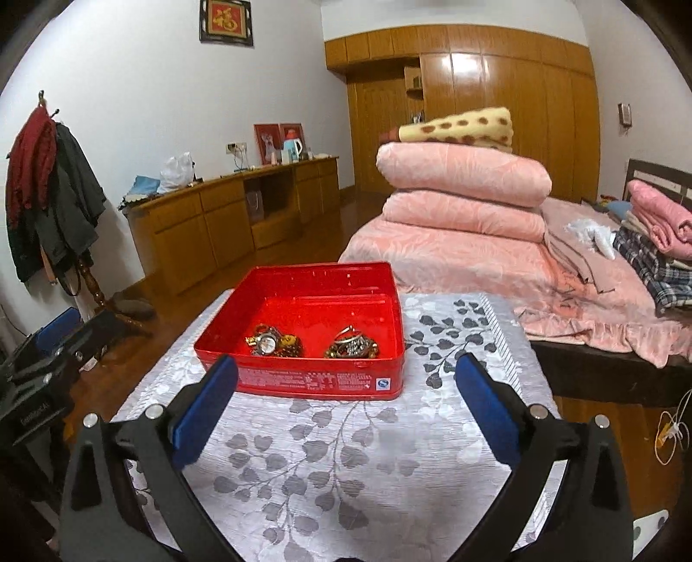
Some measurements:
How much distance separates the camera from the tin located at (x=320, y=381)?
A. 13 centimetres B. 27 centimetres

B

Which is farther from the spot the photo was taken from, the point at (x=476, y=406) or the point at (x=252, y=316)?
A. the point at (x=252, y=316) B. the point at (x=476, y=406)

A

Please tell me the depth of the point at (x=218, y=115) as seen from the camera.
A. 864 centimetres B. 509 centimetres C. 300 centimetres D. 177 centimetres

D

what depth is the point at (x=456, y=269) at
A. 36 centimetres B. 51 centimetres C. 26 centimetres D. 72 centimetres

D

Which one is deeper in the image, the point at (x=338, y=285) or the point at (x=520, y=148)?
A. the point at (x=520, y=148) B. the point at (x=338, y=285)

A

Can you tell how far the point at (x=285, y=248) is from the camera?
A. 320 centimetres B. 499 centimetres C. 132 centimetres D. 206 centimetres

D

